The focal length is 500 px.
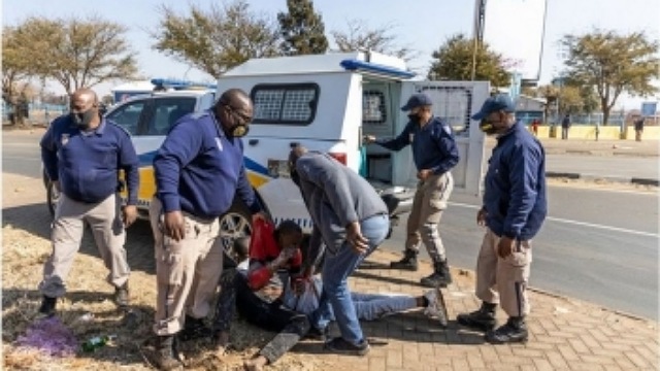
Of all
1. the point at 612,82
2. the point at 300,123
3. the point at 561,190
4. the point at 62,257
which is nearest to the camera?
the point at 62,257

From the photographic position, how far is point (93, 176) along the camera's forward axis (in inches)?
143

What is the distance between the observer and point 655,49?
3947 cm

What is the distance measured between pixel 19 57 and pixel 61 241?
3301 cm

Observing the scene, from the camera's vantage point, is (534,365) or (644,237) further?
(644,237)

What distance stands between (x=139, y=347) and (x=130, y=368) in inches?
8.7

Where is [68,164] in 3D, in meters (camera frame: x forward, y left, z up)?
(3.58, 1.87, 0.15)

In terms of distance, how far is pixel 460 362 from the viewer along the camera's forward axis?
3439mm

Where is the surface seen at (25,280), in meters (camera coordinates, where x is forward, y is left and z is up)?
(4.39, 2.68, -0.84)

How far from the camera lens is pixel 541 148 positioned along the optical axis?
3521 mm

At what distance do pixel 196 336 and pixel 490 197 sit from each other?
2.33 metres

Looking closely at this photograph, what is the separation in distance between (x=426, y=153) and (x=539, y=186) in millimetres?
1520

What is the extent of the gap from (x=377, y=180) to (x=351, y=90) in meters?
1.58

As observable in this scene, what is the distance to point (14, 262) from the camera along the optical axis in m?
4.86

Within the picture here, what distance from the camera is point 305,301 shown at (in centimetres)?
361

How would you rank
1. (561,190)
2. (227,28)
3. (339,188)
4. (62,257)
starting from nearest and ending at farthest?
(339,188), (62,257), (561,190), (227,28)

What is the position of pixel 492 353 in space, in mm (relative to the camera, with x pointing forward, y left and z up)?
(3576, -1164, -1209)

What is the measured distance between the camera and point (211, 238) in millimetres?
3170

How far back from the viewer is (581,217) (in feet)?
28.3

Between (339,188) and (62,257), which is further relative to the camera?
(62,257)

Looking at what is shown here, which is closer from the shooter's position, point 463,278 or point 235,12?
point 463,278

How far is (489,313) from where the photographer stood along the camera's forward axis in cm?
393

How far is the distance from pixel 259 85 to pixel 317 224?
8.18 feet
